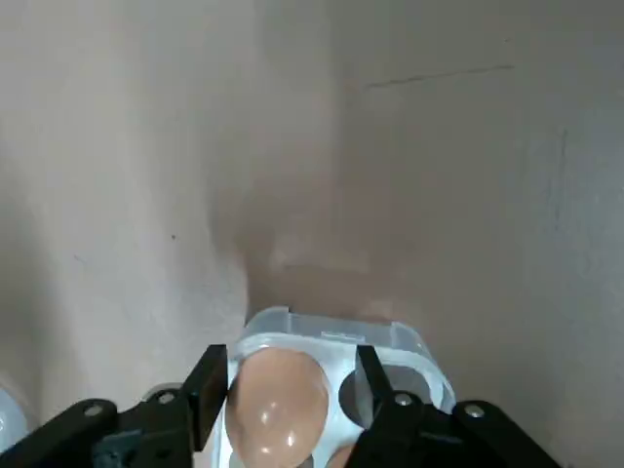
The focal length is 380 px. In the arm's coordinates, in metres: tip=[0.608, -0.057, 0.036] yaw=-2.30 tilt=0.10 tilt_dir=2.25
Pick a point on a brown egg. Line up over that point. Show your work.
Brown egg: pixel (279, 395)
Where the gripper would land: (293, 362)
Offset right in the picture ≈ -0.004 m
Offset up in the picture ≈ -0.001 m
Picture right, in the arm's axes = (cos(yaw), sin(yaw)) = (cos(-2.30), sin(-2.30)) = (-0.666, -0.746)
Picture up, in the arm's axes = (-sin(yaw), cos(yaw)) = (0.746, -0.666)
Move = offset right × picture right + offset up × picture up = -0.004 × (-0.666, -0.746) + (-0.001) × (0.746, -0.666) = (0.002, 0.004) m
New position = tip + move = (0.608, -0.057) + (0.002, 0.004) = (0.610, -0.053) m
Distance to move = √(0.002² + 0.004²) = 0.004 m
Lined up already (within 0.02 m)? 0.004 < 0.02, so yes
